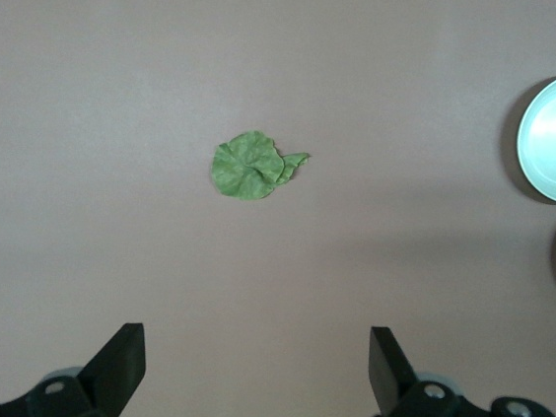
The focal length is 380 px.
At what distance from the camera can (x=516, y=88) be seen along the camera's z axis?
0.573 m

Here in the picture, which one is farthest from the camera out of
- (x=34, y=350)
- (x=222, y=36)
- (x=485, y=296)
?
(x=34, y=350)

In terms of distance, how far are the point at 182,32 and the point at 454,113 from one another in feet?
1.437

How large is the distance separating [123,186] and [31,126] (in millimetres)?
176

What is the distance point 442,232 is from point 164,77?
0.503 metres

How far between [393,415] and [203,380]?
0.635 m

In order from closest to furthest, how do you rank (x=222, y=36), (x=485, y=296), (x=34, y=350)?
(x=222, y=36), (x=485, y=296), (x=34, y=350)

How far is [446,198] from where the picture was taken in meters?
0.600

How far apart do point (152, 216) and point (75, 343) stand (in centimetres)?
26.5

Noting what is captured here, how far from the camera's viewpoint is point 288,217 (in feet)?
2.016

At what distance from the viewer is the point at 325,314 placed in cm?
63.4

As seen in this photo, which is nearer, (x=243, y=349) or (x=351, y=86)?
(x=351, y=86)

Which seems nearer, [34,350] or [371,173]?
[371,173]

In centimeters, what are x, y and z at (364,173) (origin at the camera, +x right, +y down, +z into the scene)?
(13.6, -5.6, 60.0)

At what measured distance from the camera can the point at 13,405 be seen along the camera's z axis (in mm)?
111

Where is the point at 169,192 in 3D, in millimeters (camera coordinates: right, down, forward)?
(-175, -26, 616)

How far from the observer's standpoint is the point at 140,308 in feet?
2.117

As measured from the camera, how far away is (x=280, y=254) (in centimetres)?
62.3

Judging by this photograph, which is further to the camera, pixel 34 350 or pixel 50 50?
pixel 34 350

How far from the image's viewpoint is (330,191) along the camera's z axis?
60.6 cm

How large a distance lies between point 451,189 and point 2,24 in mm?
750

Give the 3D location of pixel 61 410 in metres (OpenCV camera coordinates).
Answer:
(-0.057, 0.053, 0.102)

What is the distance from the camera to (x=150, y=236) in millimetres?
627
